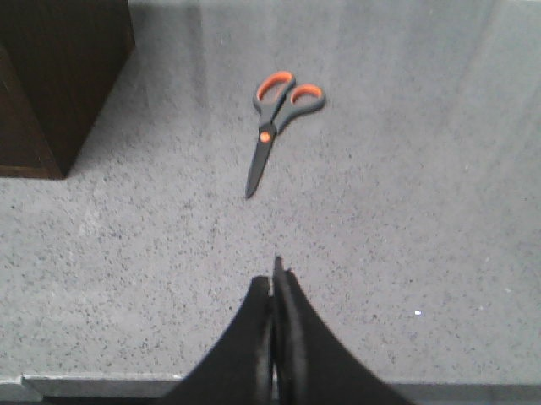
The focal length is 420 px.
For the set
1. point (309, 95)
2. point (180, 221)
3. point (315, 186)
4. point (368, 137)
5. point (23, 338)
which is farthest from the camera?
point (309, 95)

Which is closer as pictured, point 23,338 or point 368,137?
point 23,338

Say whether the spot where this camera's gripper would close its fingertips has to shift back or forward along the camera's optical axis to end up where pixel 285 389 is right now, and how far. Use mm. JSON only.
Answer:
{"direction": "back", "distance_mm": 31}

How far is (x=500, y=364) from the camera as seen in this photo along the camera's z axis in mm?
282

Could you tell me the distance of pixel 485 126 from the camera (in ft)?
1.508

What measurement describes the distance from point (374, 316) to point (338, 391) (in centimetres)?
25.4

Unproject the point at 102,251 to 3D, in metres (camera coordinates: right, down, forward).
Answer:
(-0.129, 0.046, 0.327)

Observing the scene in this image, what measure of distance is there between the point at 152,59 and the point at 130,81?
2.10 inches

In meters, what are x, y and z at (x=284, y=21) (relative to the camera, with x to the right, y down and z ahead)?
(0.024, -0.250, 0.609)

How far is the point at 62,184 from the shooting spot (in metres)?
0.371

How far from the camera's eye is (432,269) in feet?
1.085

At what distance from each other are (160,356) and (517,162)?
0.379 meters

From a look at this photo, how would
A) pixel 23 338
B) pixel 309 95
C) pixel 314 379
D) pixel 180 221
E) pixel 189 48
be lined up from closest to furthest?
1. pixel 314 379
2. pixel 23 338
3. pixel 180 221
4. pixel 309 95
5. pixel 189 48

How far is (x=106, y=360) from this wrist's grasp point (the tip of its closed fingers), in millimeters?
205

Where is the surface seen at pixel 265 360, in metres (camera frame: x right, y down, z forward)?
(0.000, 0.030, 0.076)

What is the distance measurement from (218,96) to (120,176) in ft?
0.504

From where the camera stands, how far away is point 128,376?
26.7cm

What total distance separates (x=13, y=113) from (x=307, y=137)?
26.0 centimetres

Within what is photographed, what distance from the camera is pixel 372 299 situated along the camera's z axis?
31.1 cm

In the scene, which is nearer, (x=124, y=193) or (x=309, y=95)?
(x=124, y=193)

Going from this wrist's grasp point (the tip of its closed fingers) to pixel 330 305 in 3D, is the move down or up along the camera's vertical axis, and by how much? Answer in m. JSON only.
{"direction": "down", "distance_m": 0.051}

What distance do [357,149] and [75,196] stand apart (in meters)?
0.268

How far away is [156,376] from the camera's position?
267 millimetres

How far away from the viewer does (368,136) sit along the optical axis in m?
0.438

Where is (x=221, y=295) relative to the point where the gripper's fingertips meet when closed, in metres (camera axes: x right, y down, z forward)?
(-0.037, 0.044, 0.190)

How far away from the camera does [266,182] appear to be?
1.266 ft

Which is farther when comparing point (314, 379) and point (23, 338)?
point (23, 338)
